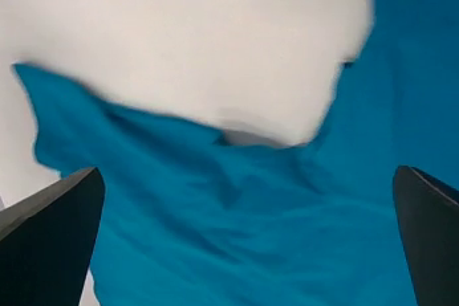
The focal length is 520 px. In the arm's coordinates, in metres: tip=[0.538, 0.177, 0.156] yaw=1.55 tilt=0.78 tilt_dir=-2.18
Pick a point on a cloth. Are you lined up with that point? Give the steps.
Cloth: pixel (256, 296)
Where the gripper would land, going straight down: (421, 58)
Error right in the picture ≈ -0.110 m
Error up in the picture ≈ -0.237 m
Picture right, in the arm's axes = (cos(yaw), sin(yaw)) = (cos(1.55), sin(1.55)) = (0.021, 1.000)
Picture up, in the arm's axes = (-sin(yaw), cos(yaw)) = (-1.000, 0.021)
Move = error right × picture right + error up × picture up = -0.110 × (0.021, 1.000) + (-0.237) × (-1.000, 0.021) = (0.235, -0.115) m
Goal = tip + move = (0.538, 0.177) + (0.235, -0.115) = (0.773, 0.062) m
Length of the move = √(0.235² + (-0.115)²) = 0.262 m
Lined up (within 0.02 m)? 0.262 ≥ 0.02, so no
